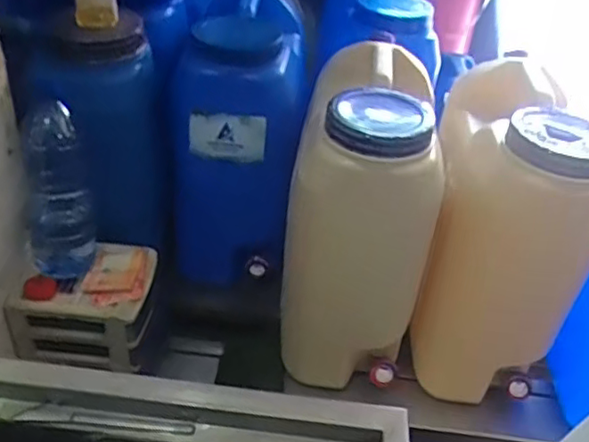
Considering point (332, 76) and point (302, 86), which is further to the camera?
point (302, 86)

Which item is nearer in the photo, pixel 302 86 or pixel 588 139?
pixel 588 139

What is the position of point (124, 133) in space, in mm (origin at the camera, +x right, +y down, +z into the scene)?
(-224, -116, 837)

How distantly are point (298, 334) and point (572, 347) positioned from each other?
14.35 inches

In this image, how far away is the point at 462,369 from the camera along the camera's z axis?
34.89 inches

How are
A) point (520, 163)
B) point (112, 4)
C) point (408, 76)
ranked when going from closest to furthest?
1. point (520, 163)
2. point (112, 4)
3. point (408, 76)

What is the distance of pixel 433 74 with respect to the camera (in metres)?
1.086

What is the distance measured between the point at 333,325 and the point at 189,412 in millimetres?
295

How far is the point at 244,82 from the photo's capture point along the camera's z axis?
822 millimetres

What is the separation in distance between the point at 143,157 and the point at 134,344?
25.0 centimetres

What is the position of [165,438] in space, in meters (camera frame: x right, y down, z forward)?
(-0.121, 0.203, 0.593)

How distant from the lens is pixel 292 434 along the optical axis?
0.597 meters

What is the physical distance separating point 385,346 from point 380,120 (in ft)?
1.124

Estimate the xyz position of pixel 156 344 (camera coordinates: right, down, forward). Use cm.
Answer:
(-19.9, 17.8, 91.6)

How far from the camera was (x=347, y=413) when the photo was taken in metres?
0.596

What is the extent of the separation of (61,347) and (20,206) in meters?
0.191

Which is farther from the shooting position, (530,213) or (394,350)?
(394,350)

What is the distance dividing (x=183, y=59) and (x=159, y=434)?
46.9 cm

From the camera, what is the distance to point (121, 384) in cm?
60.0

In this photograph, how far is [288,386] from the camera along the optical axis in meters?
0.915

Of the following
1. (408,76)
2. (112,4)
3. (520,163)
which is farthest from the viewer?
(408,76)

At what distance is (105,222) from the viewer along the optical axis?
0.851m

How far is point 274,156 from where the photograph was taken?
2.807 feet
